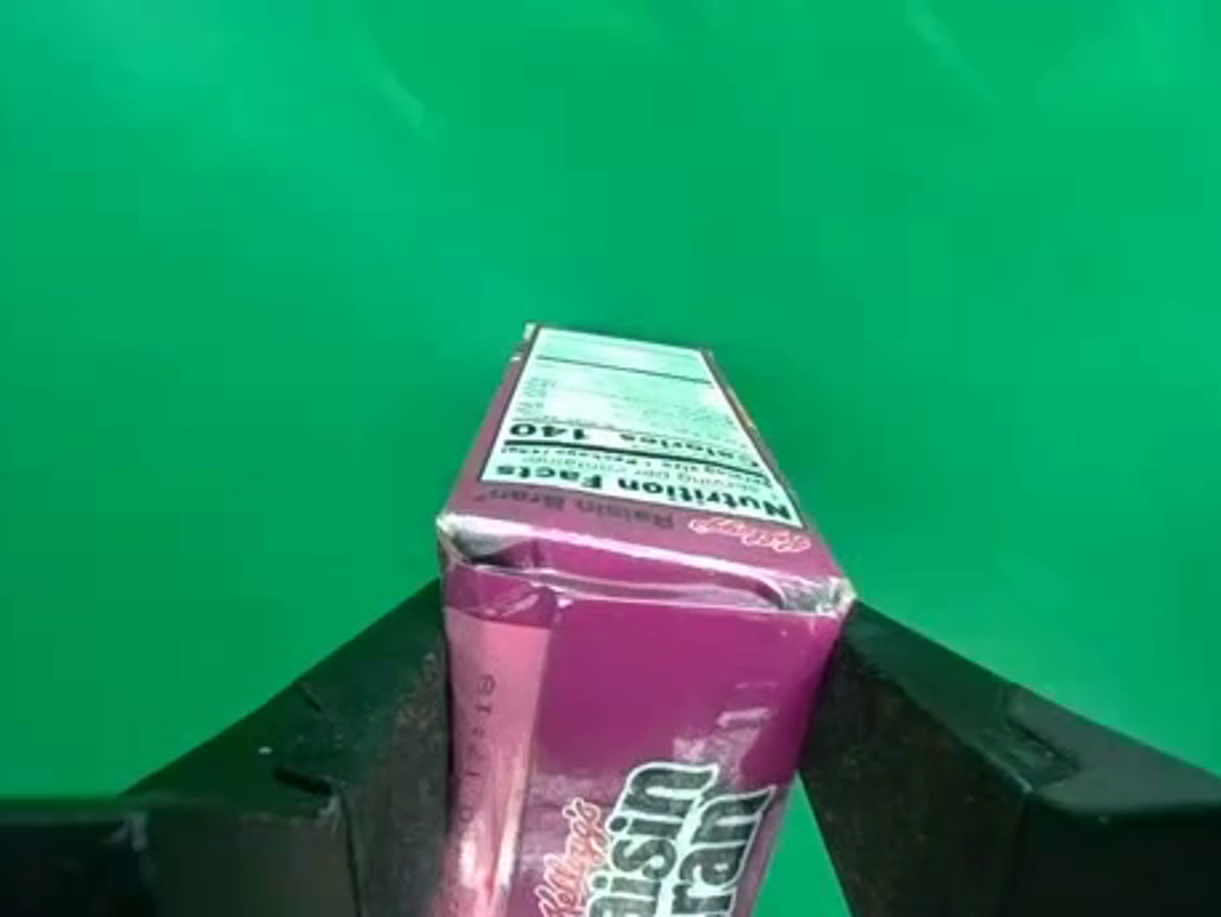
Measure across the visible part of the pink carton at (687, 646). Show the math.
Actual size ~ 3.8 cm
Opposite edges: (452, 643), (831, 648)
Size in pixels = sqrt((831 - 452)**2 + (648 - 643)**2) = 379 px
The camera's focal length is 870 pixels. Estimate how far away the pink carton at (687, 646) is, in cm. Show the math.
Distance from the camera = focal length * actual size / size in pixels = 870 * 3.8 / 379 = 8.7 cm
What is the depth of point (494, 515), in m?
0.09
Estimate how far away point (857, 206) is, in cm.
22.1
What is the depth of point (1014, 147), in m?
0.21
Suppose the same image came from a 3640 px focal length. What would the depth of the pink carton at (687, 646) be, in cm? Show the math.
Distance from the camera = focal length * actual size / size in pixels = 3640 * 3.8 / 379 = 36.5 cm
